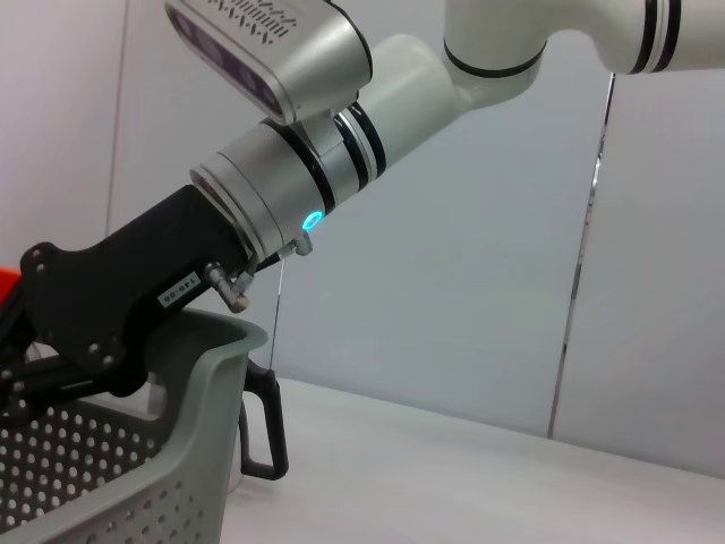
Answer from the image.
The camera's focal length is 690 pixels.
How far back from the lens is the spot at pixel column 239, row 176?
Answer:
32.0 cm
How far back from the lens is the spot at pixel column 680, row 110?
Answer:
79.7 cm
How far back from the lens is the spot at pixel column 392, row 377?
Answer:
92.0 cm
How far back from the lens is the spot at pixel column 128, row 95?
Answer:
59.1 cm
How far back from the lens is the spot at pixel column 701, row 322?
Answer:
80.3 cm
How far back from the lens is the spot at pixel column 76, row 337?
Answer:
31.5 cm
